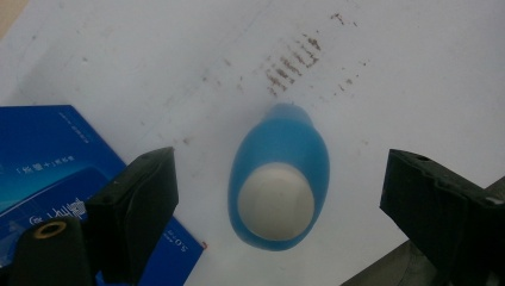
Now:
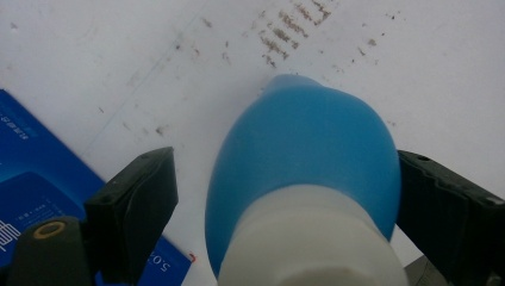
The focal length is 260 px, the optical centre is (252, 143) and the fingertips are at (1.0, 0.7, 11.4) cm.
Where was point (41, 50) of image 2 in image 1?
[102, 77]
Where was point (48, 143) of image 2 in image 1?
[101, 147]
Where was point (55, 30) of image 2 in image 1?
[114, 63]
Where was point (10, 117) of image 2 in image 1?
[77, 126]
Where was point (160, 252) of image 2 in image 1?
[180, 236]
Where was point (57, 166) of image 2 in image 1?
[108, 164]
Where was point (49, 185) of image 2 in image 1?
[103, 178]
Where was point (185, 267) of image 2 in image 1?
[198, 252]
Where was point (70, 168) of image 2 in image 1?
[116, 167]
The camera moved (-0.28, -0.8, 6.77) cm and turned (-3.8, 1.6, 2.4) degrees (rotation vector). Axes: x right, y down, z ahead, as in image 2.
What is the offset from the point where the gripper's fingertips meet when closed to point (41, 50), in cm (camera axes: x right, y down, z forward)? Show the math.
Same point in image 1: (102, 77)
Lens distortion: small
Without the rotation = (102, 77) rotated by (3.8, -1.6, -2.4) degrees = (86, 64)
Disparity in x = 86 − 41 = 45 px
Pixels from centre = 86 − 252 = -166 px
Depth = (focal length × move right − pixels from centre × move ahead) ÷ disparity = (260 × (-0.28) − (-166) × 6.77) ÷ 45 = (-72.8 − (-1123.82)) ÷ 45 = 1051.02 ÷ 45 = 23.4 cm
Right of the camera ≈ -19.3 cm
Down from the camera ≈ -8.4 cm
Offset = (right, down, depth) − fingertips = (-19.3, -8.4, 23.4) − (1.0, 0.7, 11.4) = (-20.3, -9.1, 12.0) cm
Between the fingers? no
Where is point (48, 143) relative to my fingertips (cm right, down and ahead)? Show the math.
Same point in image 1: (101, 147)
Lens distortion: small
Without the rotation = (101, 147) rotated by (3.8, -1.6, -2.4) degrees = (91, 136)
Disparity in x = 91 − 48 = 43 px
Pixels from centre = 91 − 252 = -161 px
Depth = (focal length × move right − pixels from centre × move ahead) ÷ disparity = (260 × (-0.28) − (-161) × 6.77) ÷ 43 = (-72.8 − (-1089.97)) ÷ 43 = 1017.17 ÷ 43 = 23.7 cm
Right of the camera ≈ -18.9 cm
Down from the camera ≈ 0.0 cm
Offset = (right, down, depth) − fingertips = (-18.9, 0.0, 23.7) − (1.0, 0.7, 11.4) = (-19.9, -0.7, 12.3) cm
Between the fingers? no
